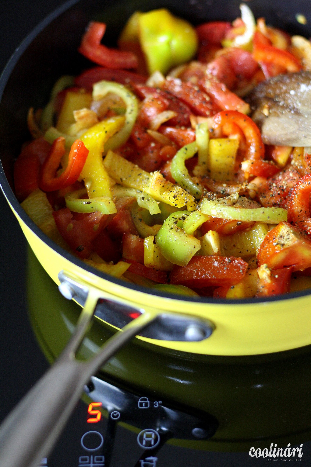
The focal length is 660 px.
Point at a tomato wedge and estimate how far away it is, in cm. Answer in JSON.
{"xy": [209, 271], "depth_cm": 45.2}
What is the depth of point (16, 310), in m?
0.485
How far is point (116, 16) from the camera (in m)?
0.610
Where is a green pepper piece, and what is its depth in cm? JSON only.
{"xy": [166, 40], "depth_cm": 60.5}
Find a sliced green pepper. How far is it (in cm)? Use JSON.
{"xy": [129, 111], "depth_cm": 54.2}
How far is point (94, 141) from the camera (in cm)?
50.7
